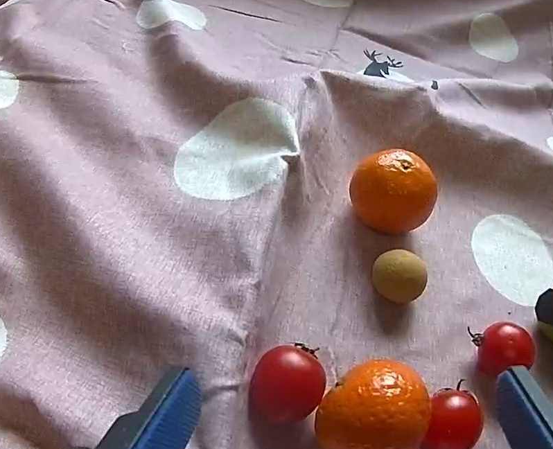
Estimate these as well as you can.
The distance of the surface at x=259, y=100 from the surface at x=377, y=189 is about 3.2 inches.
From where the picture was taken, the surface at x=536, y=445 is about 2.9 inches away.
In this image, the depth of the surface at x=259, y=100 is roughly 8.9 inches.
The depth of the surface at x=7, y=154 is 7.8 inches.
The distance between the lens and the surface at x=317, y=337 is 7.2 inches.
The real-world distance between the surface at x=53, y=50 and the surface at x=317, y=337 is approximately 10.8 inches.
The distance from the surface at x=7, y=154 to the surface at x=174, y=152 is 3.8 inches.
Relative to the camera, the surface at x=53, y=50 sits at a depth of 10.5 inches.
